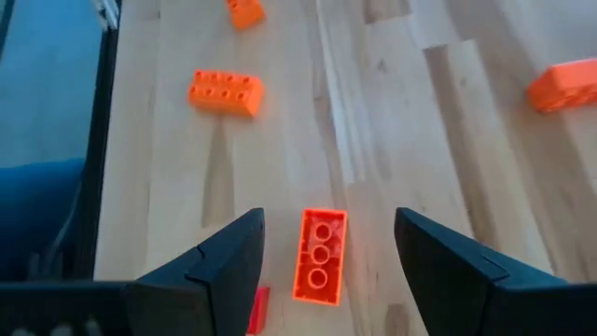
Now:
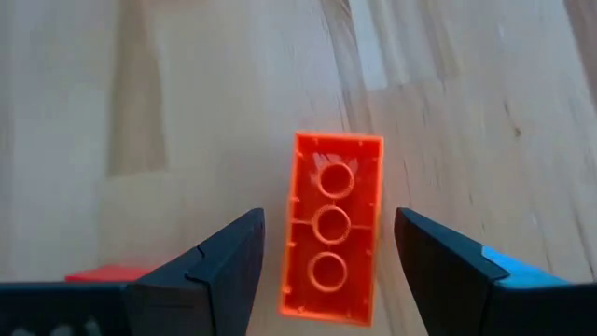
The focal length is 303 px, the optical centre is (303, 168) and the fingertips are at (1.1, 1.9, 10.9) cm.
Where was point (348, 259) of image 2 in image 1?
[327, 272]
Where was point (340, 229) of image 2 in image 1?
[324, 257]
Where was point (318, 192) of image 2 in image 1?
[314, 238]
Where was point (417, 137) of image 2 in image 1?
[369, 210]
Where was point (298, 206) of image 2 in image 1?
[304, 245]
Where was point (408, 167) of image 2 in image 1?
[364, 226]
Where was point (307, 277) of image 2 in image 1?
[307, 281]
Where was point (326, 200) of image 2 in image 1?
[318, 242]
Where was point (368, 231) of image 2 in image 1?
[338, 259]
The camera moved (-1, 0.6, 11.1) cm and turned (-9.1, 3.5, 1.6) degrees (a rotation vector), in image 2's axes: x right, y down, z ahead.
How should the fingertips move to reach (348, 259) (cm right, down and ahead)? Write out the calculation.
In image 1: (327, 272)
Lens distortion: small
Corrected for the turn = (327, 272) rotated by (9.1, -3.5, -1.6) degrees = (310, 220)
Disparity in y = 220 - 259 = -39 px
Pixels from centre = 220 - 168 = 52 px
Depth = (focal length * move down - pixels from centre * move ahead) / disparity = (303 * 0.6 - 52 * 11.1) / (-39) = (181.8 - 577.2) / (-39) = -395.4 / (-39) = 10.1 cm
Right of the camera = (x - centre x) * depth / focal length = (348 - 303) * 10.1 / 303 = 1.5 cm
Down from the camera = (y - centre y) * depth / focal length = (259 - 168) * 10.1 / 303 = 3.0 cm
Offset = (right, down, depth) - fingertips = (1.5, 3.0, 10.1) - (1.1, 1.9, 10.9) = (0.4, 1.1, -0.8) cm
Would the fingertips close on that exact spot? yes
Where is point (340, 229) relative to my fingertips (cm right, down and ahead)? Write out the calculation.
In image 1: (324, 257)
Lens distortion: small
Corrected for the turn = (324, 257) rotated by (9.1, -3.5, -1.6) degrees = (307, 206)
Disparity in x = 307 - 340 = -33 px
Pixels from centre = 307 - 303 = 4 px
Depth = (focal length * move right - pixels from centre * move ahead) / disparity = (303 * (-1) - 4 * 11.1) / (-33) = (-303 - 44.4) / (-33) = -347.4 / (-33) = 10.5 cm
Right of the camera = (x - centre x) * depth / focal length = (340 - 303) * 10.5 / 303 = 1.3 cm
Down from the camera = (y - centre y) * depth / focal length = (229 - 168) * 10.5 / 303 = 2.1 cm
Offset = (right, down, depth) - fingertips = (1.3, 2.1, 10.5) - (1.1, 1.9, 10.9) = (0.2, 0.2, -0.4) cm
Would the fingertips close on that exact spot? yes
